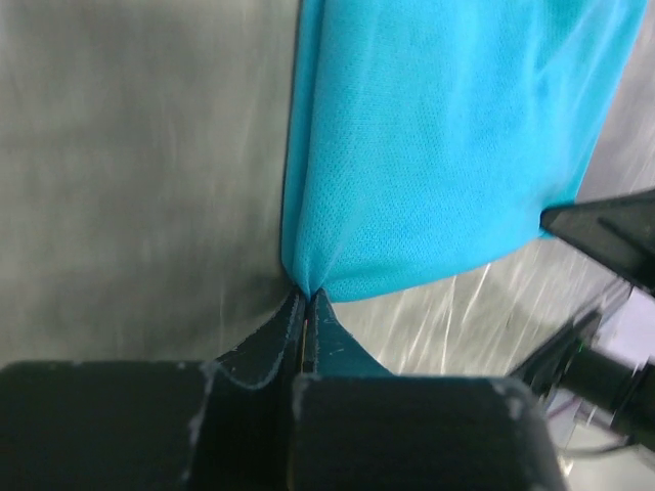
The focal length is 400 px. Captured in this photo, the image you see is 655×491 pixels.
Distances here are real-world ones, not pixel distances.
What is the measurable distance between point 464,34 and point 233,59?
9.7 centimetres

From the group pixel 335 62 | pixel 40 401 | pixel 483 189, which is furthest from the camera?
pixel 483 189

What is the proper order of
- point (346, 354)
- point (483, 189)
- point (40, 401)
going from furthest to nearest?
point (483, 189), point (346, 354), point (40, 401)

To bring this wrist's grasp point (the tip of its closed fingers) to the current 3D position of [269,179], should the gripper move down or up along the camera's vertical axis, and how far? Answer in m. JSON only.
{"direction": "up", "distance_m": 0.039}

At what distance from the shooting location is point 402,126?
15.3 cm

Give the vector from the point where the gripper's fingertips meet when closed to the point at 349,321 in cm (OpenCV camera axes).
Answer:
(1.6, 1.5, 3.1)

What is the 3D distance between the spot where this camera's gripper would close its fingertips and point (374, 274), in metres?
0.034

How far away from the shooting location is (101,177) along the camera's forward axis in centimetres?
9.6

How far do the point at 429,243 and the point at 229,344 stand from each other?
0.328 feet

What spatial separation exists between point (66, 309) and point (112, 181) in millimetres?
35

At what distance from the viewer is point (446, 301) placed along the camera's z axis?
0.236 metres

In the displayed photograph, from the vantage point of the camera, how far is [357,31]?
0.402ft

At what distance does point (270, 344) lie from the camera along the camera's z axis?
3.57 inches

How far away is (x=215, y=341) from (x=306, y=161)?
0.222 ft

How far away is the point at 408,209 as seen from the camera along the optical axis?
17.0 centimetres

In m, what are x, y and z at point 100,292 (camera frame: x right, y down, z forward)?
(-0.060, 0.012, 0.105)

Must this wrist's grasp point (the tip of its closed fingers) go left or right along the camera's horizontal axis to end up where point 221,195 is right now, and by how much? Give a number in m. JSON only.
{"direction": "left", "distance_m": 0.025}

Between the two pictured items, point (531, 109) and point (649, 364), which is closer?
point (531, 109)

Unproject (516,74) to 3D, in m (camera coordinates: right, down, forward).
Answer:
(0.089, -0.082, 0.186)

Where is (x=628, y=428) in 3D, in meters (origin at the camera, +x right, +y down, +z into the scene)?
(0.298, 0.177, 0.390)

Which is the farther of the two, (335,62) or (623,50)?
(623,50)

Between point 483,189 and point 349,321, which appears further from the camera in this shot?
point 483,189

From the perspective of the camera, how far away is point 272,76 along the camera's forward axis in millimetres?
116

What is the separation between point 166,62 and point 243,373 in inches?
2.99

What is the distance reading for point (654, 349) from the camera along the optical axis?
2.099ft

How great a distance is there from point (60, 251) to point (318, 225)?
0.075 m

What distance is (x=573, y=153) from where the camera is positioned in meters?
0.258
